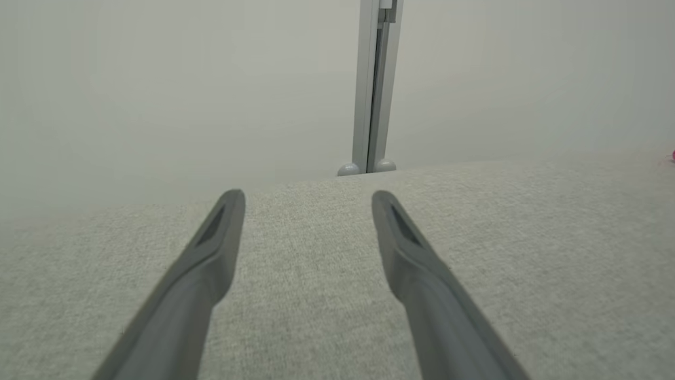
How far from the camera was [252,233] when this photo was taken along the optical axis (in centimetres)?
19.3

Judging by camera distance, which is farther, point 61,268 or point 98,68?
point 98,68

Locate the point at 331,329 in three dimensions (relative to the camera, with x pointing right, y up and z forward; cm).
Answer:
(-0.3, -5.5, 13.2)

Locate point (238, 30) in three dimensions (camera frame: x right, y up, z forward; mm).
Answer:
(-136, 222, 443)

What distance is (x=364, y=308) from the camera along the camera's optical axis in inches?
5.58

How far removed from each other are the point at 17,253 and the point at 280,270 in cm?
15.5

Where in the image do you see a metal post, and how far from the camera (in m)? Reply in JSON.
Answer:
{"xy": [375, 66], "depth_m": 0.542}

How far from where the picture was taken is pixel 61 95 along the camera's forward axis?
418 mm

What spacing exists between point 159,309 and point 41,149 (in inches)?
21.61

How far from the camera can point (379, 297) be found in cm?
14.7

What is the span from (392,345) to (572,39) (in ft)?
2.318

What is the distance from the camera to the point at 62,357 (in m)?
0.116

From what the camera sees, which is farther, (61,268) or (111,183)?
(111,183)

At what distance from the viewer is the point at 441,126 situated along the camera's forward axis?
61.4 centimetres

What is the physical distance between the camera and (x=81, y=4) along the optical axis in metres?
0.378

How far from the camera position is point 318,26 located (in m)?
0.471

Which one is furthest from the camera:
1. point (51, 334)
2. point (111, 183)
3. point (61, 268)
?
point (111, 183)

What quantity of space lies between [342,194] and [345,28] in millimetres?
343
